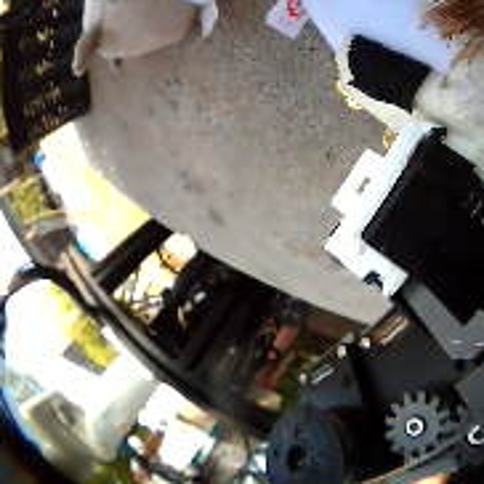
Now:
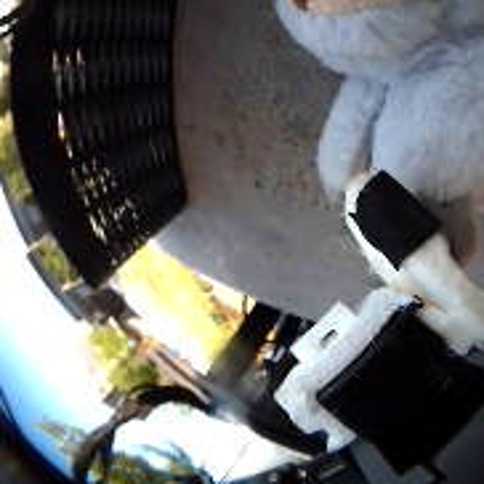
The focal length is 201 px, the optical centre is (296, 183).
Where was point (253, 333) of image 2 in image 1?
[137, 243]
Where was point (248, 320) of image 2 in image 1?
[137, 231]
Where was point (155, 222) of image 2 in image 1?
[67, 112]
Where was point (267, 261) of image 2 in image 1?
[128, 154]
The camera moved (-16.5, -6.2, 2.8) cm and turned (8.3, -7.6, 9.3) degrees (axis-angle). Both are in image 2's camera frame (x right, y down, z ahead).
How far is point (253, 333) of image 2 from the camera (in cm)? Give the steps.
Match in image 1: (137, 243)
Lens distortion: too large to triangulate
Estimated depth ≈ 30.9 cm
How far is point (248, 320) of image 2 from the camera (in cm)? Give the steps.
Match in image 1: (137, 231)
Lens distortion: too large to triangulate
Estimated depth ≈ 32.9 cm
